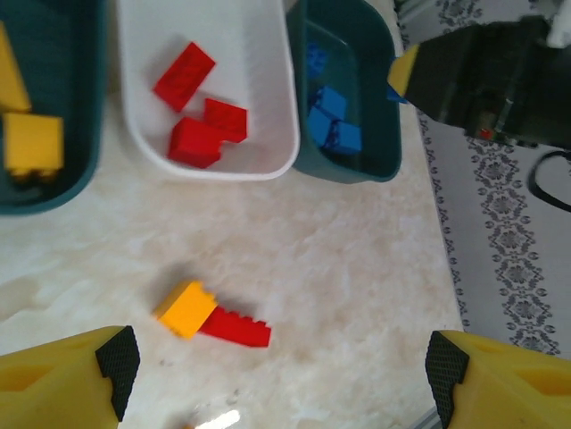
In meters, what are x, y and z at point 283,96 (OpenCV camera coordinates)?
(0.004, -0.126, 0.363)

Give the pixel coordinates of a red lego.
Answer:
(236, 328)

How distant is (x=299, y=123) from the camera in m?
0.369

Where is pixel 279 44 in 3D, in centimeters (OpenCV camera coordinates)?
(0.0, -18.2, 36.8)

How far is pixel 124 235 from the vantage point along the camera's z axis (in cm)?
30.3

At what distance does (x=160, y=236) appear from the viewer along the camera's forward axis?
1.053 feet

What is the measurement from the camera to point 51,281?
267 millimetres

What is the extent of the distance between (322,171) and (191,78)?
0.171m

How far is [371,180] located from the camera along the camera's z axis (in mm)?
408

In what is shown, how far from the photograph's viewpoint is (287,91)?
35.9 cm

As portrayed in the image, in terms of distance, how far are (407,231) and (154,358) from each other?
402 mm

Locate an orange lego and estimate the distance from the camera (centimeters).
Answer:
(186,308), 29.3 centimeters

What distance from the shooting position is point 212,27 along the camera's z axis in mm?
385

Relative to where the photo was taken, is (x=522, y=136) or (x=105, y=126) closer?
(x=522, y=136)

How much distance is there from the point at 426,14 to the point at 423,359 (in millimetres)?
619

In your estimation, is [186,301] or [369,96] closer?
[186,301]

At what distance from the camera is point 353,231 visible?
0.472 m

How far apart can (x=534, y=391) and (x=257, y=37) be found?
0.413m

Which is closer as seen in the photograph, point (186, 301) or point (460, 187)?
point (186, 301)
